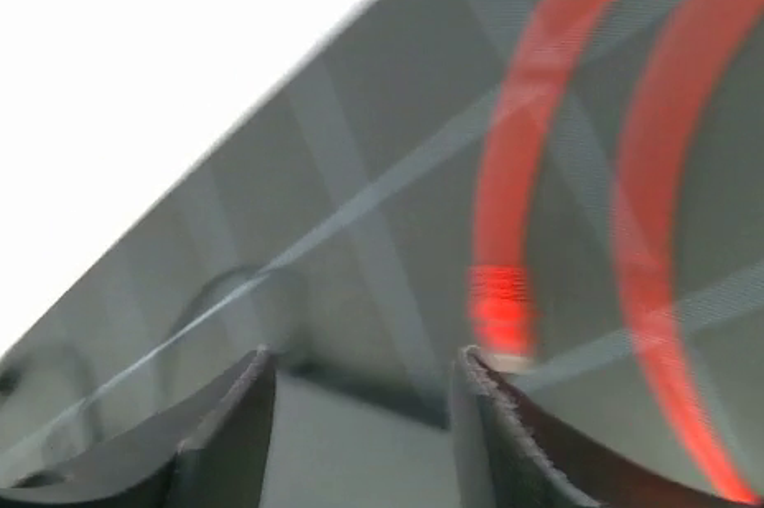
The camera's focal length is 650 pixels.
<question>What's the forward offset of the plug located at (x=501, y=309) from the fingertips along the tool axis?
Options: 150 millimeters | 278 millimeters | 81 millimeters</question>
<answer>81 millimeters</answer>
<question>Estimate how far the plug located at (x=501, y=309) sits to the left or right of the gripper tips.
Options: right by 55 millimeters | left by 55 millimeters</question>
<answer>right by 55 millimeters</answer>
